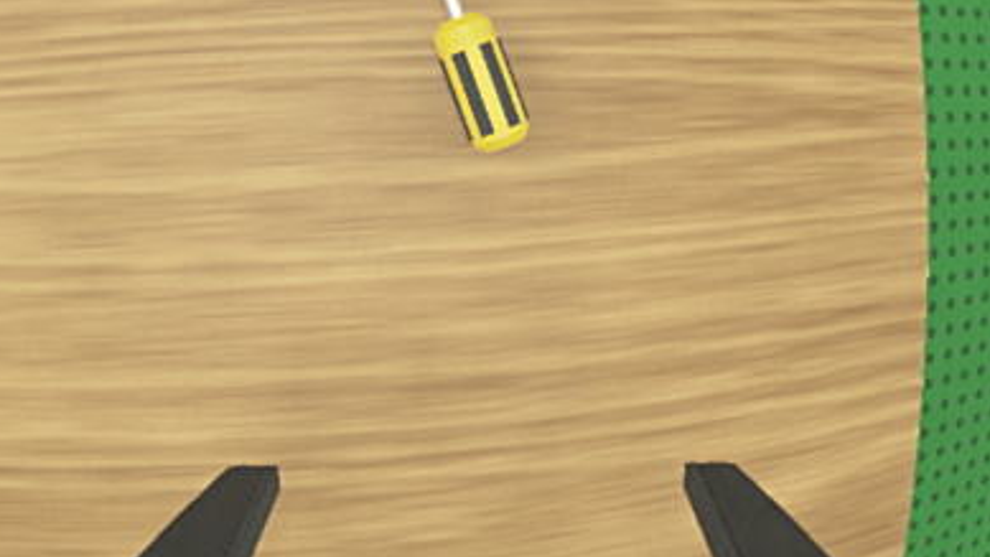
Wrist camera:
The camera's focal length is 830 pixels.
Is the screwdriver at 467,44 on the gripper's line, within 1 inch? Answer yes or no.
No

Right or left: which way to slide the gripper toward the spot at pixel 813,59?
Right

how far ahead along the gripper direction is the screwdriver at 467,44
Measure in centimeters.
Around 13.1 centimeters

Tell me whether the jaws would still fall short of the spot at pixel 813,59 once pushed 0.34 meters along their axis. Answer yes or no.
No

